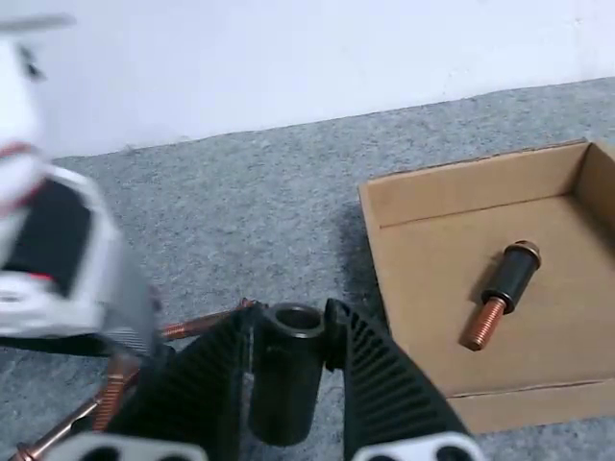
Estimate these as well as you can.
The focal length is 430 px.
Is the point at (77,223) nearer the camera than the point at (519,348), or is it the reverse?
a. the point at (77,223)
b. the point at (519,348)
a. the point at (77,223)
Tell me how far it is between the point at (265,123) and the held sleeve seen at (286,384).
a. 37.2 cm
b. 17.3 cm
a. 37.2 cm
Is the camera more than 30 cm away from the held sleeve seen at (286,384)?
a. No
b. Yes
a. No
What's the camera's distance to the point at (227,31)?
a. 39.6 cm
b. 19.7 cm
a. 39.6 cm
